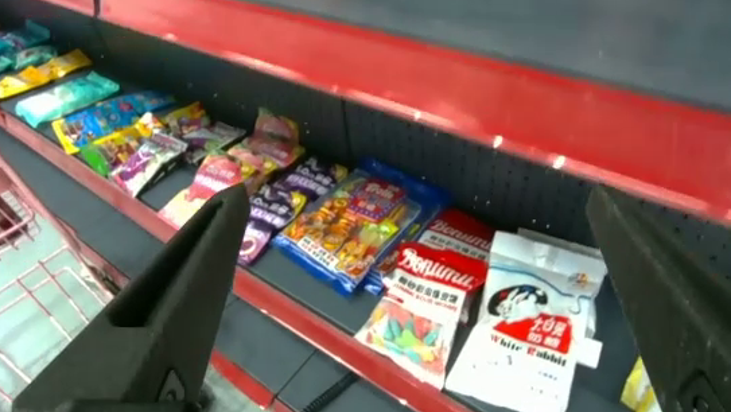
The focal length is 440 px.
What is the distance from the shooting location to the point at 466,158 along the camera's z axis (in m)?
0.672

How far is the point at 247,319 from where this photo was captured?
42.60 inches

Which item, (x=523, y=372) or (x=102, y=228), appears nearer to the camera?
(x=523, y=372)

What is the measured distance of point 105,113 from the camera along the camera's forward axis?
0.992 meters

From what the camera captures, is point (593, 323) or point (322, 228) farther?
point (322, 228)

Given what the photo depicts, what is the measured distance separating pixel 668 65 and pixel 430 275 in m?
0.412

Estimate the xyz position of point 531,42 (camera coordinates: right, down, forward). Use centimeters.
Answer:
(8.3, -8.2, 22.0)

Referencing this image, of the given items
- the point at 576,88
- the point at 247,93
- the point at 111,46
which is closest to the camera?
the point at 576,88

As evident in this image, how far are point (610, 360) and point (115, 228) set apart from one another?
4.352 feet

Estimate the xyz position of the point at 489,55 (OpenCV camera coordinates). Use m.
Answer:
(0.060, -0.073, 0.213)

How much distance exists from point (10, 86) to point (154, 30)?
1.140 m

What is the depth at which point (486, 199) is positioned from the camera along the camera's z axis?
0.699m

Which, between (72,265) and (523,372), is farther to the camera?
(72,265)

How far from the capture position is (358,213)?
27.18 inches

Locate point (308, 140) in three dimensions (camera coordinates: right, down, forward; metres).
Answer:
(-0.111, -0.130, 0.892)

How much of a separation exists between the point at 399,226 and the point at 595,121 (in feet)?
1.590

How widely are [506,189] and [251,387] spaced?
28.14 inches

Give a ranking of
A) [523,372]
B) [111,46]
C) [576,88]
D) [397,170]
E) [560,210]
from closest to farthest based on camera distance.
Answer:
1. [576,88]
2. [523,372]
3. [560,210]
4. [397,170]
5. [111,46]

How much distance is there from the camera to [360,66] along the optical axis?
0.826ft

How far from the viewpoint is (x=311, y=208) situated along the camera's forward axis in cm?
71.2

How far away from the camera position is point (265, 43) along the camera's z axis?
0.943 ft

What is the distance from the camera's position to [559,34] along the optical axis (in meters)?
0.230

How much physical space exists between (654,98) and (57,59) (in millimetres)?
1494
